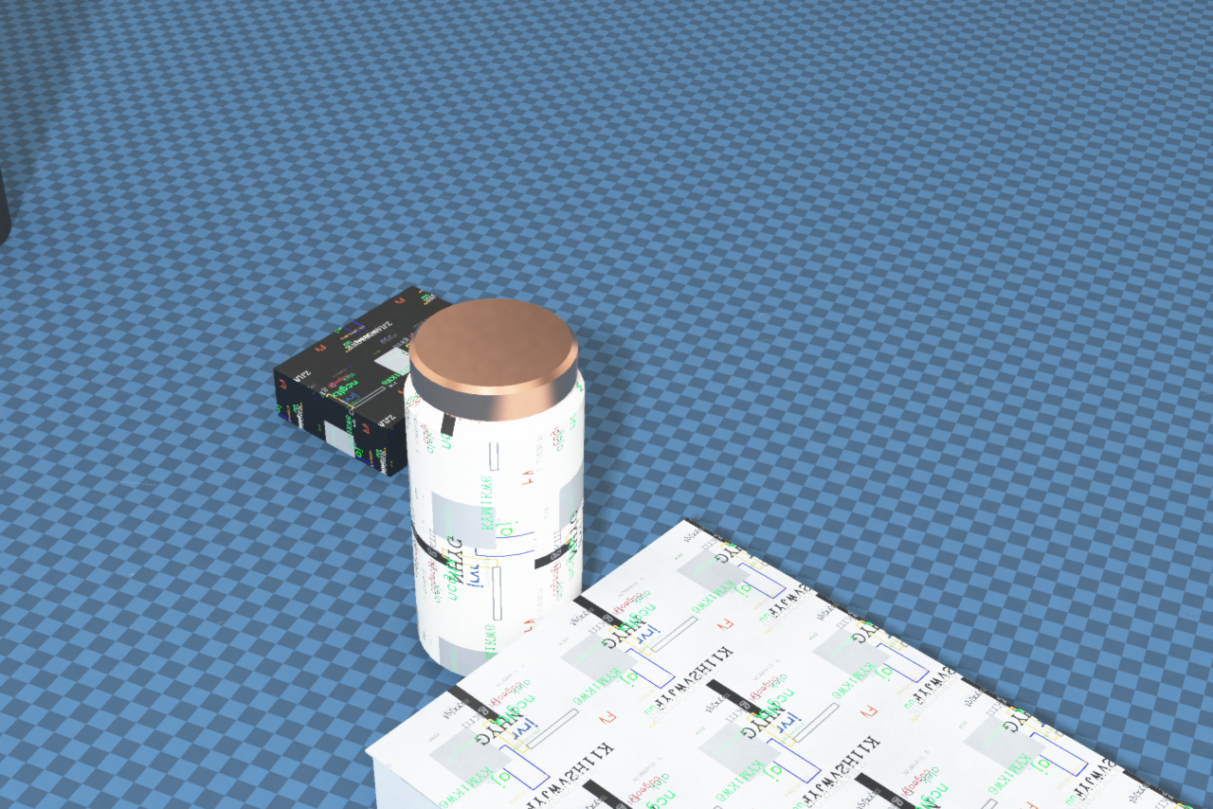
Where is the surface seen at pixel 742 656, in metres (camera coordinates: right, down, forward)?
(0.049, 0.091, 0.657)

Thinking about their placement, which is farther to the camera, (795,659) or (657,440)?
(657,440)

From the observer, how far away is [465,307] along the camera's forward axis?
25.53 inches

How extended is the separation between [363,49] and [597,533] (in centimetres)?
48.8

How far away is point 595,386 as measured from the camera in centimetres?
85.0

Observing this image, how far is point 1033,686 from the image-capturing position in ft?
2.283

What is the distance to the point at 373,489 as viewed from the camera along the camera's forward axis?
78.5cm

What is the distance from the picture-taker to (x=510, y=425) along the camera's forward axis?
0.619 m

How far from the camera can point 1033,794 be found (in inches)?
23.89

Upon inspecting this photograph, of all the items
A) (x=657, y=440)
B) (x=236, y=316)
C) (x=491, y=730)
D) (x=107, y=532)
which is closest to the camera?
(x=491, y=730)

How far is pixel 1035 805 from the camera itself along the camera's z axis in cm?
60.3

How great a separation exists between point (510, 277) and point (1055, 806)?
1.403 feet

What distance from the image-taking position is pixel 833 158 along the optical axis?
1.034 meters

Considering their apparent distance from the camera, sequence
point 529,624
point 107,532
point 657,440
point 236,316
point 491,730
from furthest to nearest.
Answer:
point 236,316, point 657,440, point 107,532, point 529,624, point 491,730

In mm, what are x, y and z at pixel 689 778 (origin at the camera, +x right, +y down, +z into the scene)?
(28, 125, 610)

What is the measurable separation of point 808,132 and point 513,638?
483mm

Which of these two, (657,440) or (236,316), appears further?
(236,316)

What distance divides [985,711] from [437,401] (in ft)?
0.722

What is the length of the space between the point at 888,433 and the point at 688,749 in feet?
0.822

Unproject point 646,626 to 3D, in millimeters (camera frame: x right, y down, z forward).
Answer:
(15, 82, 669)

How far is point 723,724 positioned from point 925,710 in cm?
7.2

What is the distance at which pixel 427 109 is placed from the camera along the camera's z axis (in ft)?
3.524
